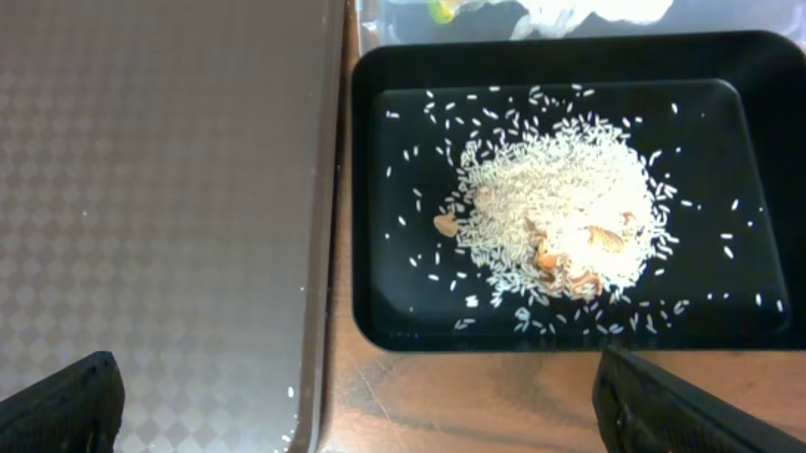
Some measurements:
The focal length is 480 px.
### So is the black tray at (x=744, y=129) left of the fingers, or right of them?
Looks like right.

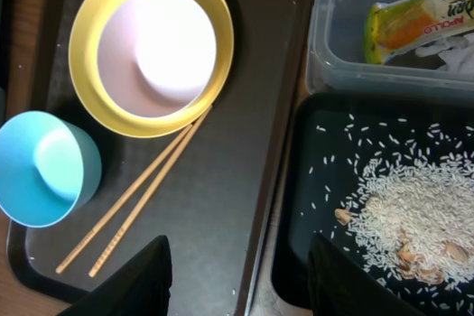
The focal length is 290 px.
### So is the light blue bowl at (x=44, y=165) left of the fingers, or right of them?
Looks like left.

